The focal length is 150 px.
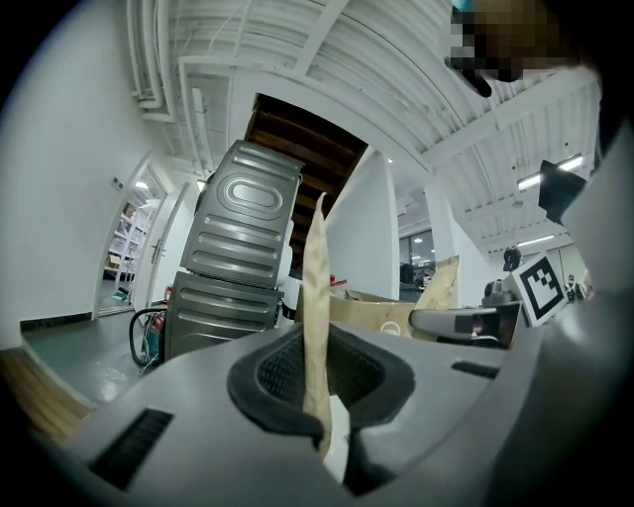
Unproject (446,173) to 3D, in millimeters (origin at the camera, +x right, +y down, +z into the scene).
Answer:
(1833, -1104, 1570)

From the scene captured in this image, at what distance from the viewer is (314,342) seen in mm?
90

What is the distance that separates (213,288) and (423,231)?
6.63 meters

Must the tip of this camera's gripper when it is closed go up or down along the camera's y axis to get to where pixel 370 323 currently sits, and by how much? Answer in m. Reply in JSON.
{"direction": "down", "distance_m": 0.262}

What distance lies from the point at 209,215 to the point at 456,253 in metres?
2.08

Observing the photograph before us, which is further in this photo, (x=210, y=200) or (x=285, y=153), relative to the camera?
(x=285, y=153)

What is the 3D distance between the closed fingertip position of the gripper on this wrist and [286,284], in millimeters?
1379

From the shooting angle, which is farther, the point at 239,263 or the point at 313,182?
the point at 313,182

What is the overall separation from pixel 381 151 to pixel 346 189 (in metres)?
0.67

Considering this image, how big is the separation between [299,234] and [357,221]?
97.4 cm

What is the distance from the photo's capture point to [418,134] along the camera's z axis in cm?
121.3

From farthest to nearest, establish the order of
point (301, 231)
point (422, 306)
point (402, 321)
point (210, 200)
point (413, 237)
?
1. point (413, 237)
2. point (301, 231)
3. point (402, 321)
4. point (210, 200)
5. point (422, 306)

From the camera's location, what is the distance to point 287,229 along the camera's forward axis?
2.668ft

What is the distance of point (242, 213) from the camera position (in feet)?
2.29

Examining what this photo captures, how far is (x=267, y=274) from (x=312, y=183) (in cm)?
134.9

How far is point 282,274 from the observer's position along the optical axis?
2.558 feet

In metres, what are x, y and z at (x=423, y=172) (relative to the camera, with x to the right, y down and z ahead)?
(1.291, -0.954, 1.449)

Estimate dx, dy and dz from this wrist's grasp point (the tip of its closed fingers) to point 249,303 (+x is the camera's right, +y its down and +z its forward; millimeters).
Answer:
(-321, 189, 538)

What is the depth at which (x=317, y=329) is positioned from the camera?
92mm

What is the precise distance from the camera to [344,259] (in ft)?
5.36

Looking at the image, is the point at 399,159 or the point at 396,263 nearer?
the point at 396,263

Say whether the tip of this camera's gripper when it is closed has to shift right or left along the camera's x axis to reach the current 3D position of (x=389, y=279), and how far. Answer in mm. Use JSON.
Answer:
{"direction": "right", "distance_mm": 542}

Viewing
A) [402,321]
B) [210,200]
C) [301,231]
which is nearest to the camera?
[210,200]

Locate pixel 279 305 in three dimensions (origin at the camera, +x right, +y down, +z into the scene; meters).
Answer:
(-0.198, 0.295, 0.784)

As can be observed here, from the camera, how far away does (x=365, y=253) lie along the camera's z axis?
1.34 meters

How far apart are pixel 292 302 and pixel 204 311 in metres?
0.85

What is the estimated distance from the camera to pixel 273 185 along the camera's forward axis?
0.80 m
